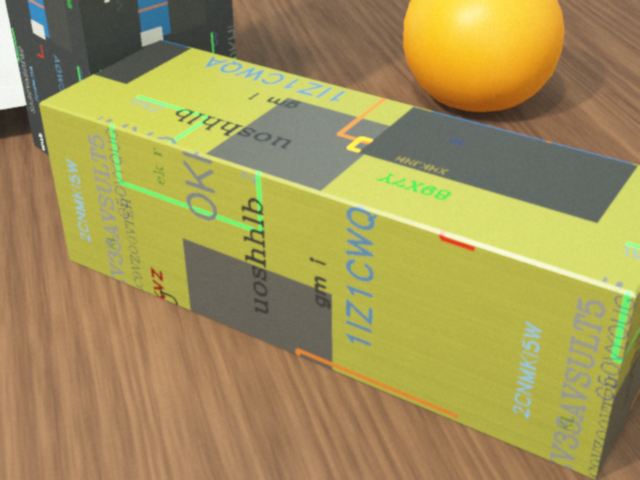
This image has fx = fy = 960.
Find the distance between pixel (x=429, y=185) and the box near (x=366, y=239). It comes to 2.5 centimetres.
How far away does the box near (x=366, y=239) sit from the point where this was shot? 28.2 centimetres from the camera.
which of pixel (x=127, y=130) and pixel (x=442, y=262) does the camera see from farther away Pixel (x=127, y=130).
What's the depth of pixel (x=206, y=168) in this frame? It's 30.4 centimetres away.
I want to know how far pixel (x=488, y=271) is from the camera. Roughly 26.3 centimetres.
